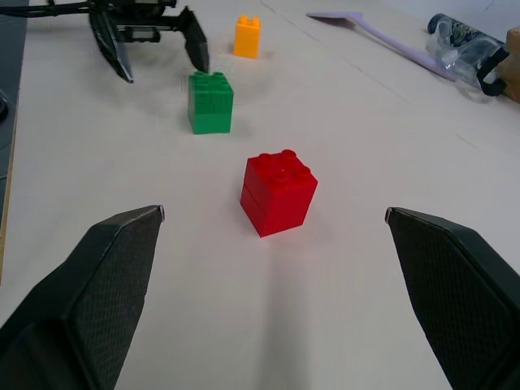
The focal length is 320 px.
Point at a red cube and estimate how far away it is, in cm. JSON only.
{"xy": [278, 194], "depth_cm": 16.9}
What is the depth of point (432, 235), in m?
0.077
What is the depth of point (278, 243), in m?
0.188
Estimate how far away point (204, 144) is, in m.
0.248
